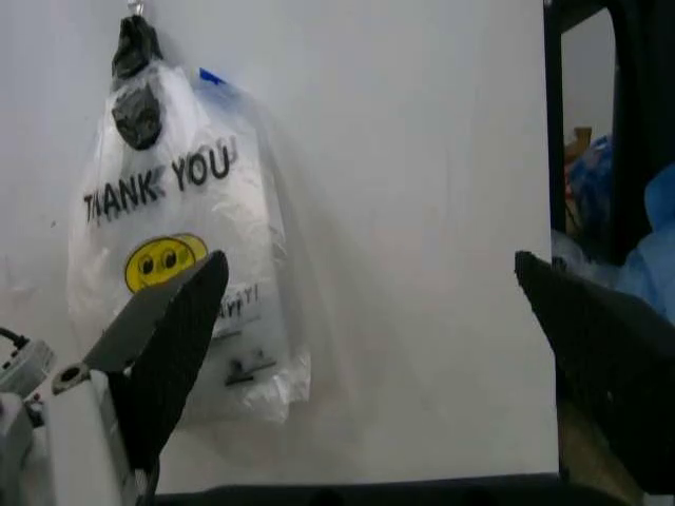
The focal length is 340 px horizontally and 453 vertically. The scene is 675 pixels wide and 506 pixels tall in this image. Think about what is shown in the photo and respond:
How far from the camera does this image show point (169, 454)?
0.603 metres

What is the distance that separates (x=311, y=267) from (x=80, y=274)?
0.326 meters

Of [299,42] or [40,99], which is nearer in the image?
[299,42]

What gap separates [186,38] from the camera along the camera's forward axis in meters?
0.465

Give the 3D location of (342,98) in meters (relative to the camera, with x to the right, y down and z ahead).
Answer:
(0.013, -0.154, 0.449)

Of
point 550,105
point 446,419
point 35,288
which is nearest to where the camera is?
point 550,105

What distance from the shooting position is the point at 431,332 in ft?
1.595

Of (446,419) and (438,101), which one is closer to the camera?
(438,101)

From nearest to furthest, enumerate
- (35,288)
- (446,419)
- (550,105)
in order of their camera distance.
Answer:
1. (550,105)
2. (446,419)
3. (35,288)

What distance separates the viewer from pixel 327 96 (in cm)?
45.1

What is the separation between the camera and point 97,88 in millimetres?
502

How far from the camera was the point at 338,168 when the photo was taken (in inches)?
18.35

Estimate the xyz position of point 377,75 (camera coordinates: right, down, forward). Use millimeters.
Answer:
(58, -172, 438)

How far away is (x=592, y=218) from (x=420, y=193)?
1223mm

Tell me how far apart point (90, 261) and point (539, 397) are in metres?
0.646

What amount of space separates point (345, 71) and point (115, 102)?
306 millimetres

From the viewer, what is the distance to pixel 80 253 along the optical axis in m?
0.480

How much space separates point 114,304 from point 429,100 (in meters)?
0.469

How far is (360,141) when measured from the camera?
1.494 feet

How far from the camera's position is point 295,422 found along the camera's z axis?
0.545 m

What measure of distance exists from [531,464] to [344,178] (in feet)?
1.360

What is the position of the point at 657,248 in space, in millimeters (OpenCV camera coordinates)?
(459, -7, 476)

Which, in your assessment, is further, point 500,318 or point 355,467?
point 355,467
